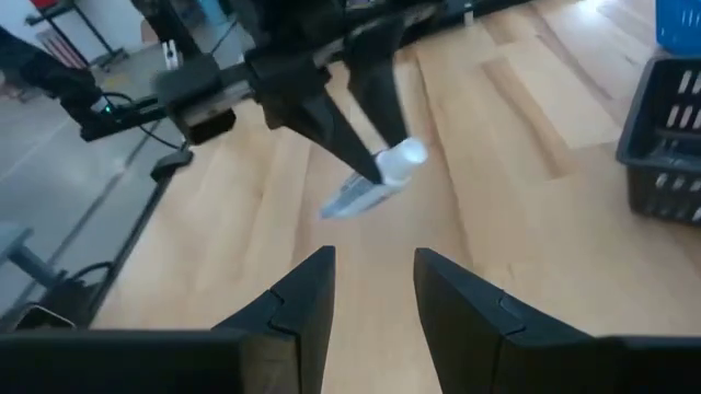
Prompt: I'm trying to figure out which is closer to the gripper's fingertips, the white toothpaste tube or the blue bin near <675, 44>. Which is it?
Response: white toothpaste tube

Prompt: Looking at this photo, which direction (right or left) should the gripper shift to line up with the black bin near <658, 152>?
Response: right

Prompt: with the blue bin near <675, 44> as reference, is the black bin near <658, 152> up or down in the image
Response: down

